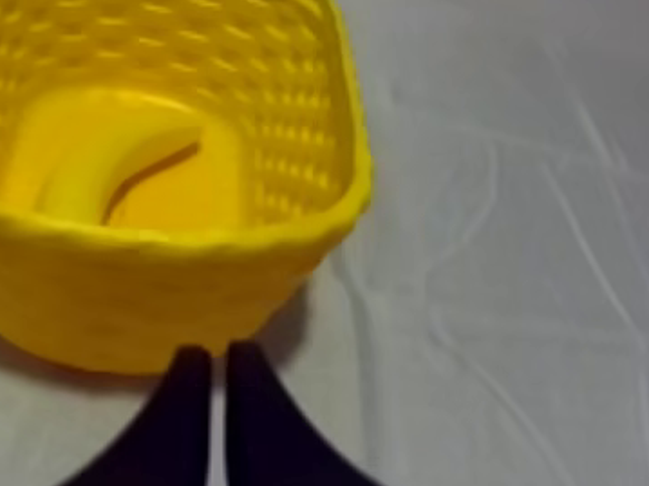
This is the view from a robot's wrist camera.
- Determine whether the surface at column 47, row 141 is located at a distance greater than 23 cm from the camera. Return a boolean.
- true
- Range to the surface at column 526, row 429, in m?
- I'd say 0.338 m.
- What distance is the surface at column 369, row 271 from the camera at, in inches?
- Looks like 14.7 in.
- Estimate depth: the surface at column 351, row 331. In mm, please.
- The depth is 344 mm.
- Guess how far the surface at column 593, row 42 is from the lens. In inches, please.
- Roughly 27.4 in.
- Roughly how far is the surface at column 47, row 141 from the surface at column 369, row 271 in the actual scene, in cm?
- Estimated: 18.7 cm.
